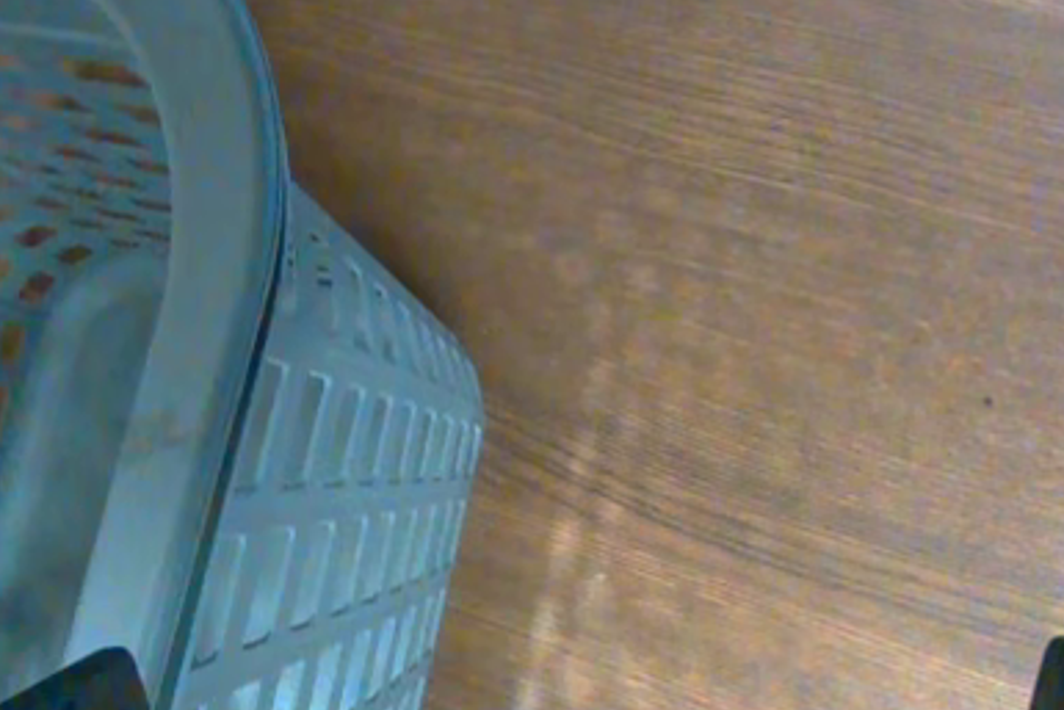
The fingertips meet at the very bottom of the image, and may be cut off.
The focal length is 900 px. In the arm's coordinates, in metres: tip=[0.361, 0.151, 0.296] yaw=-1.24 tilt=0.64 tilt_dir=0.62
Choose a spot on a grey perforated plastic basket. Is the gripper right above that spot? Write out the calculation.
Grey perforated plastic basket: at (100, 415)
Where the gripper would land: (740, 559)
Gap right in the image ≈ -0.305 m
Gap up in the image ≈ 0.064 m
Image right, in the arm's axes = (cos(yaw), sin(yaw)) = (cos(-1.24), sin(-1.24)) = (0.325, -0.946)
Image up, in the arm's axes = (-sin(yaw), cos(yaw)) = (0.946, 0.325)
Move = gap right × image right + gap up × image up = -0.305 × (0.325, -0.946) + 0.064 × (0.946, 0.325) = (-0.039, 0.309) m
Target = tip + move = (0.361, 0.151) + (-0.039, 0.309) = (0.322, 0.460) m
Length of the move = √((-0.039)² + 0.309²) = 0.311 m
Lined up (within 0.02 m)? 0.311 ≥ 0.02, so no
